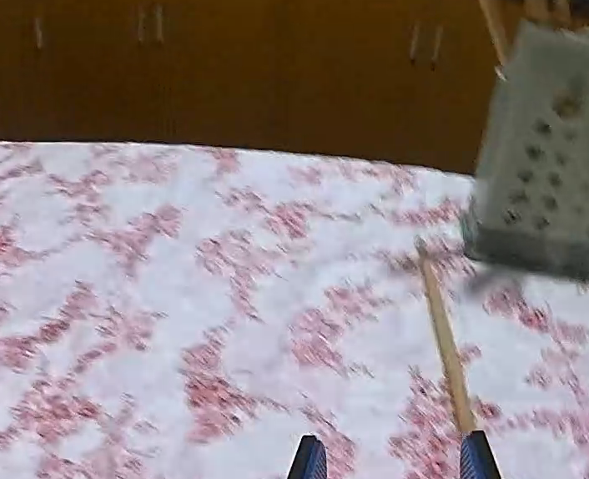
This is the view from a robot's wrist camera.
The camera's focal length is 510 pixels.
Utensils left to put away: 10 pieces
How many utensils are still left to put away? There are 10 pieces left to put away.
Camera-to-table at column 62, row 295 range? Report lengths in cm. 25.8 cm.
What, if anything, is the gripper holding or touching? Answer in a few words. Possibly the thin wooden stick's end
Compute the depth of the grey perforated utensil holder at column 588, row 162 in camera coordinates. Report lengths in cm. 24.7 cm.
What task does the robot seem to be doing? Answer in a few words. Picking up a wooden stick
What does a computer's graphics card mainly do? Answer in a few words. Renders images for display
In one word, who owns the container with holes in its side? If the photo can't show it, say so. Unknown
